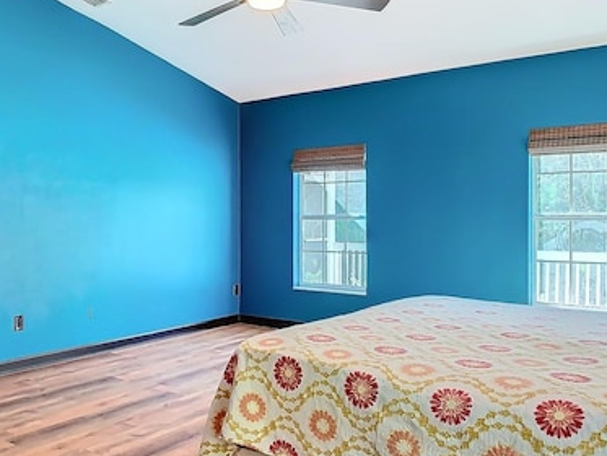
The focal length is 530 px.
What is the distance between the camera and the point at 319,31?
466 cm

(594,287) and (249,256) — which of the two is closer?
(594,287)

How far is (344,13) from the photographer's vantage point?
4.34 metres

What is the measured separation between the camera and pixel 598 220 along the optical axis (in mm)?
4657

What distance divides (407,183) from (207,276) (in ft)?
8.12

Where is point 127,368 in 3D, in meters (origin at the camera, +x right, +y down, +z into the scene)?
(-1.47, 1.18, 4.33)

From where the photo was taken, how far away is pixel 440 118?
208 inches

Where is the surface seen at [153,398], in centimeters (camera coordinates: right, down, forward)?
(-105, 119, 362)

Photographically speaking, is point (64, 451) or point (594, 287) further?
point (594, 287)

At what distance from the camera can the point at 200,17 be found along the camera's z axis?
3.29 meters

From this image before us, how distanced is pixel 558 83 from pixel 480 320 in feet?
9.66

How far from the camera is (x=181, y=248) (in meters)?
5.74

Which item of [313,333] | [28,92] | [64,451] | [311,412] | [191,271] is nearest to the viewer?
[311,412]

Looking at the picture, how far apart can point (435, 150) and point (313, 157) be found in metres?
1.37

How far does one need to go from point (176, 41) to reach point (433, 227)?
122 inches

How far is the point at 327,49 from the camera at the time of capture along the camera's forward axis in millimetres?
4978

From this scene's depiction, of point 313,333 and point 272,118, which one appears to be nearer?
point 313,333

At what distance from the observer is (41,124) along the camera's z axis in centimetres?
442

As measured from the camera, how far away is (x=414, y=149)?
5435mm

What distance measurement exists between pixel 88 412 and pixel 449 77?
4275 millimetres

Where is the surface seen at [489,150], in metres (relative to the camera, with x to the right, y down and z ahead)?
(1.69, -0.71, 5.03)

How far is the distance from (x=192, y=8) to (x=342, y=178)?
2468 millimetres

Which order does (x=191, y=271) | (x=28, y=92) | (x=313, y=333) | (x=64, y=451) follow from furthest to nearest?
(x=191, y=271)
(x=28, y=92)
(x=64, y=451)
(x=313, y=333)
